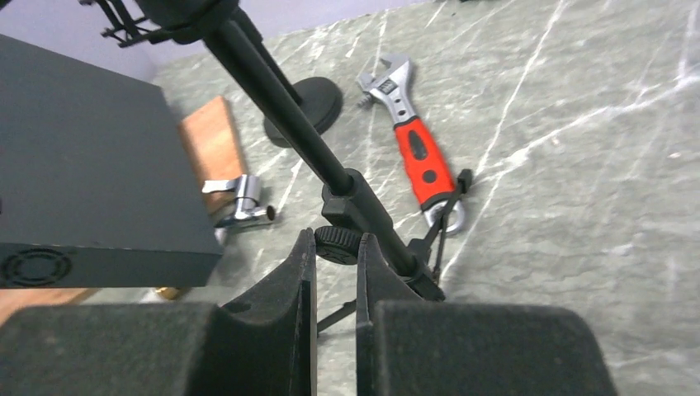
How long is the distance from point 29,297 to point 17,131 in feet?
0.87

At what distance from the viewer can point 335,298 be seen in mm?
301

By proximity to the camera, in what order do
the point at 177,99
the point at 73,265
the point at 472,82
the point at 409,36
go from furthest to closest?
the point at 177,99, the point at 409,36, the point at 472,82, the point at 73,265

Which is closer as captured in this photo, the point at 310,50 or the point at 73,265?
the point at 73,265

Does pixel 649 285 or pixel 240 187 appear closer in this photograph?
pixel 649 285

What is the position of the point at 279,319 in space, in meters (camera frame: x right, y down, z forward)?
(-0.013, 0.021, 0.061)

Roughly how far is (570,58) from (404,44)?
196mm

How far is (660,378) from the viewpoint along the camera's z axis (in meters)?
0.19

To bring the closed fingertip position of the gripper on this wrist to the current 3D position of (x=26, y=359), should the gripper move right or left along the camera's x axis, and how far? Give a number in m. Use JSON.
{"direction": "left", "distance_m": 0.023}

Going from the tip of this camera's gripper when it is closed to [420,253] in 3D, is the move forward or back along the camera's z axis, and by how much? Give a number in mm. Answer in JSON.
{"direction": "forward", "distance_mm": 73}

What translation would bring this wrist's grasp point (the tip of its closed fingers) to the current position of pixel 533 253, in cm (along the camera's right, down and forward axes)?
(13.3, 2.3, 10.7)

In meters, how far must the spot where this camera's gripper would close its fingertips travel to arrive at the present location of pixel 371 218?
0.02

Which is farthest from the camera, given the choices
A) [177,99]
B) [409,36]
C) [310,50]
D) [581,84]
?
[177,99]

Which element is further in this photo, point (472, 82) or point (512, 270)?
point (472, 82)

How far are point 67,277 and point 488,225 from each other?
1.068 feet

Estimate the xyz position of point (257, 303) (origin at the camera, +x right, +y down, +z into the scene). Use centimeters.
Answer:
(-2.1, 2.3, 7.7)

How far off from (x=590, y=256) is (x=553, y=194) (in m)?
0.05

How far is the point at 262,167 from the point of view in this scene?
1.436 feet

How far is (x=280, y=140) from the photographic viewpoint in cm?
43.5

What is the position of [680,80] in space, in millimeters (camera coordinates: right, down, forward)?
(258, -92, 282)

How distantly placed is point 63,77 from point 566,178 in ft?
1.95

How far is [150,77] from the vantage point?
0.77 m

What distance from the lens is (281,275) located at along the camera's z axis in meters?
0.10

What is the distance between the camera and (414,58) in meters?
0.43

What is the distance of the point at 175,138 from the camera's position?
0.49 m

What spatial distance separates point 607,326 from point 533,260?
0.06m

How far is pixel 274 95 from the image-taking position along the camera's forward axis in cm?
10.7
